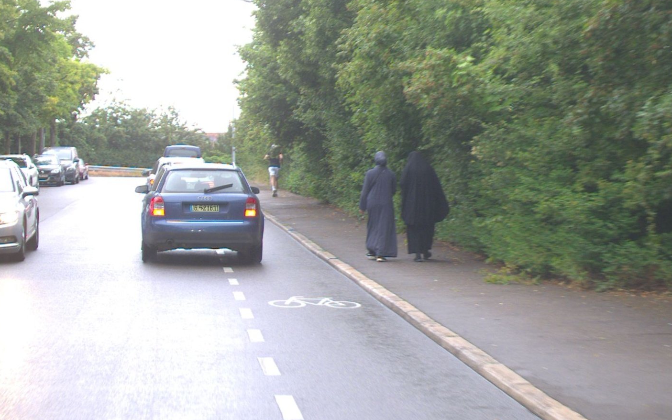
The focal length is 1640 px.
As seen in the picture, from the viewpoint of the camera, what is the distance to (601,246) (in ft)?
61.3

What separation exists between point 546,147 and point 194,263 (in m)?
5.38

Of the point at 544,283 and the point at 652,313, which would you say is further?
the point at 544,283

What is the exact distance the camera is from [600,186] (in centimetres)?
1944

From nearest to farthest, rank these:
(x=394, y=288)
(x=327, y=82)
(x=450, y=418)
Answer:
(x=450, y=418), (x=394, y=288), (x=327, y=82)

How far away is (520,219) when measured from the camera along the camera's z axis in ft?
68.9

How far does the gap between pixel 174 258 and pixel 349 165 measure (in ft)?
48.9

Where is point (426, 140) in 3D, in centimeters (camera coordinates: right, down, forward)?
(159, -120, 2865)

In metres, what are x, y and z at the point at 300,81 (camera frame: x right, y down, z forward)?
(-0.98, -3.50, 44.83)

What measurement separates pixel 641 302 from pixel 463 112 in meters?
6.44

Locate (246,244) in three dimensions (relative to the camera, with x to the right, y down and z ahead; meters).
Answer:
(-1.22, 0.46, 22.28)

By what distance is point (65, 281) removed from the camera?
19396 millimetres

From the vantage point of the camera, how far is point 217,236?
72.8ft

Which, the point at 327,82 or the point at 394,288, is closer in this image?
the point at 394,288

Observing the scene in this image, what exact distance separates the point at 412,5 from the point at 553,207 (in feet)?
24.4

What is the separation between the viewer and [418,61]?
22304 millimetres

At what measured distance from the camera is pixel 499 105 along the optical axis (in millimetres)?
21281

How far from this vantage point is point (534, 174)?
64.9 ft

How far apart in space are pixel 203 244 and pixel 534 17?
222 inches

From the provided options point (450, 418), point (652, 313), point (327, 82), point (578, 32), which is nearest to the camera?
point (450, 418)

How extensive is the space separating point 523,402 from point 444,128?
1548cm

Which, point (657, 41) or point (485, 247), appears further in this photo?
point (485, 247)

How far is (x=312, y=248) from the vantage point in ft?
88.4
